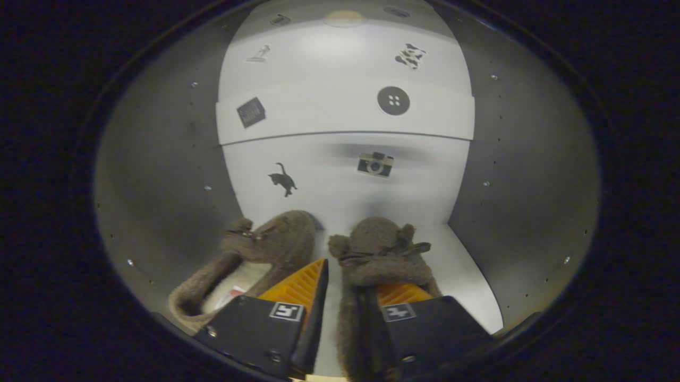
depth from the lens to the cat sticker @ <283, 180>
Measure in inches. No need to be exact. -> 8
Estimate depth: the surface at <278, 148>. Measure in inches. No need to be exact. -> 7
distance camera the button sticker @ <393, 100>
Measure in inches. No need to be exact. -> 6
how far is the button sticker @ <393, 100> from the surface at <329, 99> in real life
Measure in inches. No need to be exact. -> 3
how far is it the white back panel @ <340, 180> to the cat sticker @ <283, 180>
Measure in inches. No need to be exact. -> 3
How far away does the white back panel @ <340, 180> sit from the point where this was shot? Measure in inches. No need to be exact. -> 9
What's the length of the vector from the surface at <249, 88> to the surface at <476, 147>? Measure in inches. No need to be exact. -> 12
